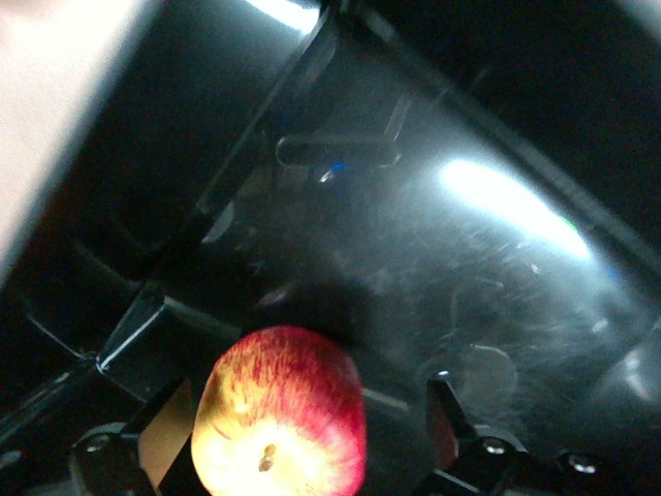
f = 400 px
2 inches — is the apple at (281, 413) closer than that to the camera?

nope

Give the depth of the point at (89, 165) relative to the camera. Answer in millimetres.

About 169 millimetres.

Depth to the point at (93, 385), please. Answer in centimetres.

Around 20.8 centimetres.

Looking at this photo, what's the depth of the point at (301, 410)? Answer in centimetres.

Roughly 12.9 centimetres.

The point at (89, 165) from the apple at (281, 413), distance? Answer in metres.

Best guess: 0.131 metres.

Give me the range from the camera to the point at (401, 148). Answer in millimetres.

176 millimetres from the camera.

